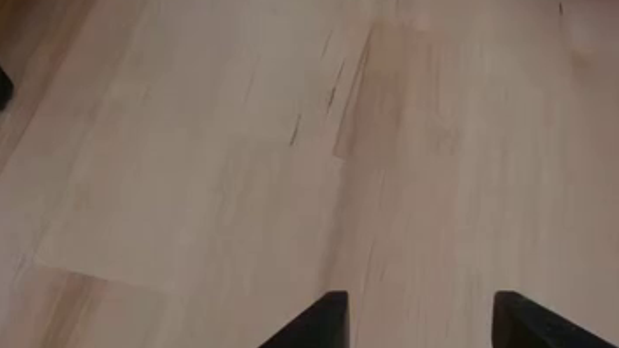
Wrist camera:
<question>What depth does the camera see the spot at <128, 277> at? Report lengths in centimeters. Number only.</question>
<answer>19.5</answer>
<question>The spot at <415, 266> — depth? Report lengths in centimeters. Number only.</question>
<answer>20.4</answer>
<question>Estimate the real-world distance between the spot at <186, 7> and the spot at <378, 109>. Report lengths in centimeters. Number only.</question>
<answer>9.0</answer>
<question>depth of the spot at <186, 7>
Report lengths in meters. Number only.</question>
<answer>0.248</answer>
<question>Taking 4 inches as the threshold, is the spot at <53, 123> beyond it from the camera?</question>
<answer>yes</answer>
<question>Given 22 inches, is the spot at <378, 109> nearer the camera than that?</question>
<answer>yes</answer>
